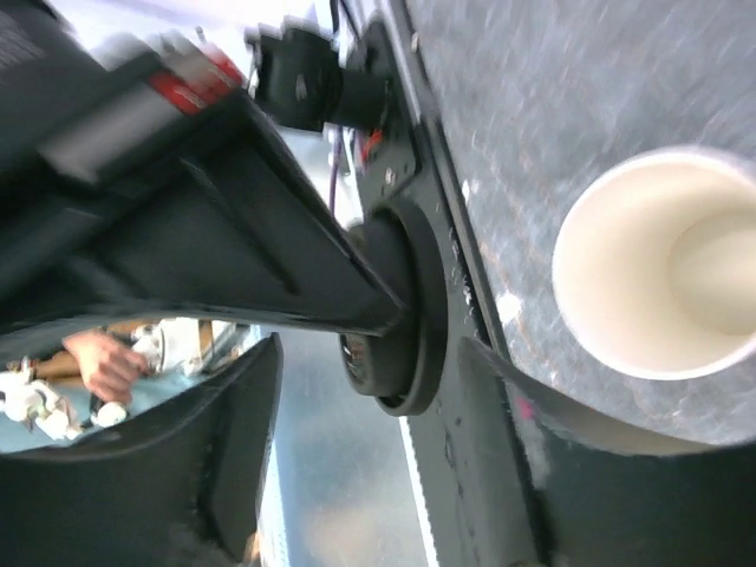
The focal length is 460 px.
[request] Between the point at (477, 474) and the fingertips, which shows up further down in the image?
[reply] In the image, the point at (477, 474) appears further down.
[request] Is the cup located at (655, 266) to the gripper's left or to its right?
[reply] That's right.
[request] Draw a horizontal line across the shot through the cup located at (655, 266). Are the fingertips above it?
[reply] No.
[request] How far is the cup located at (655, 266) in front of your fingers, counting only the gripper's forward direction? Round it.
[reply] About 10 centimeters.
